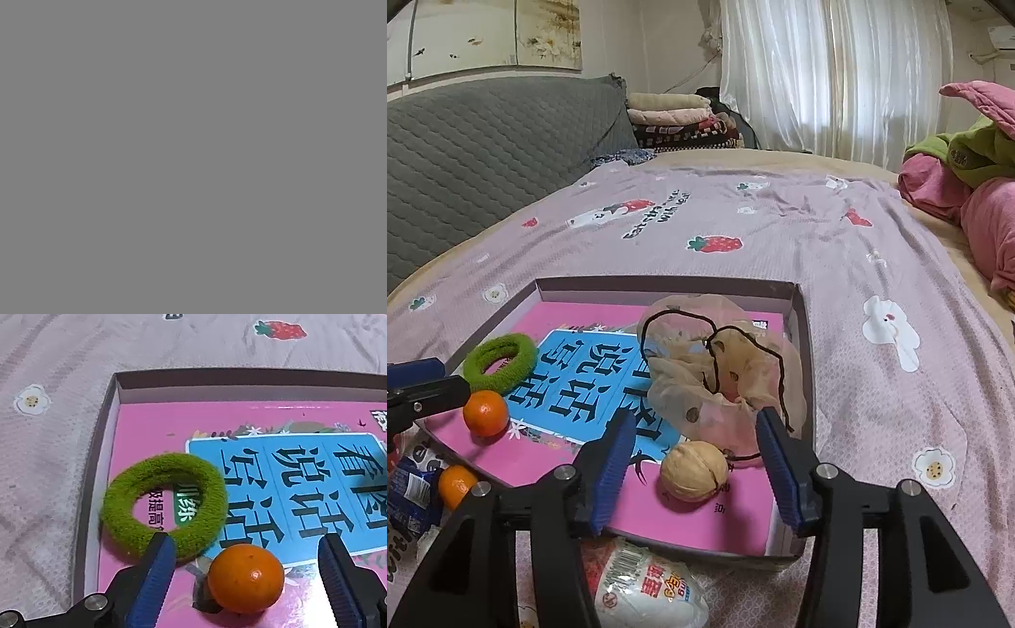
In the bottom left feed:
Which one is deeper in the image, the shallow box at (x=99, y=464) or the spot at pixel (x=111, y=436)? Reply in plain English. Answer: Probably the spot at pixel (x=111, y=436).
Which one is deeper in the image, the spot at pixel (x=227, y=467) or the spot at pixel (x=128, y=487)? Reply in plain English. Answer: Probably the spot at pixel (x=227, y=467).
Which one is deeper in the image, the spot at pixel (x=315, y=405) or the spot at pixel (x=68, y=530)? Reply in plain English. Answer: Probably the spot at pixel (x=315, y=405).
